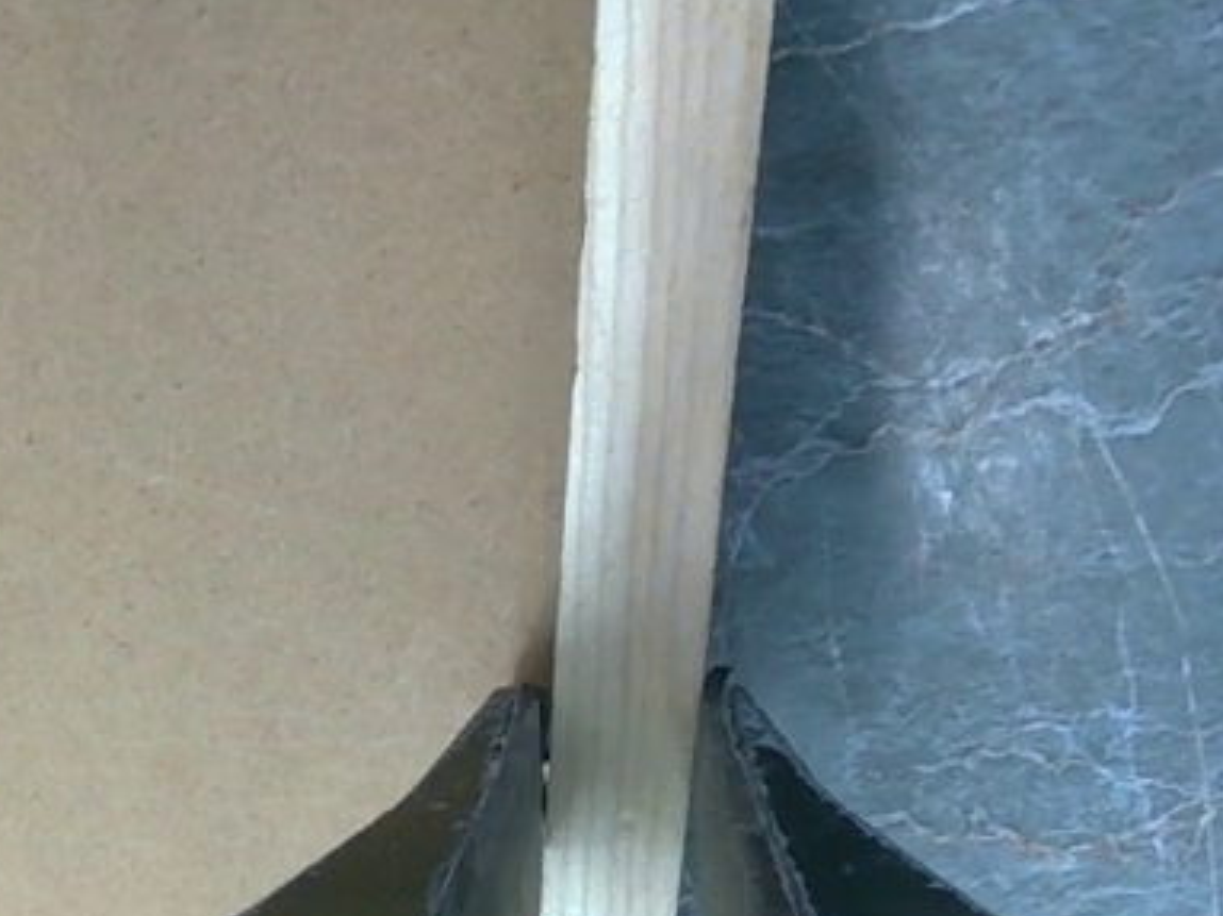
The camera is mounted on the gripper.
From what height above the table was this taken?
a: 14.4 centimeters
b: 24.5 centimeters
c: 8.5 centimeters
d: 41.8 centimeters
a: 14.4 centimeters
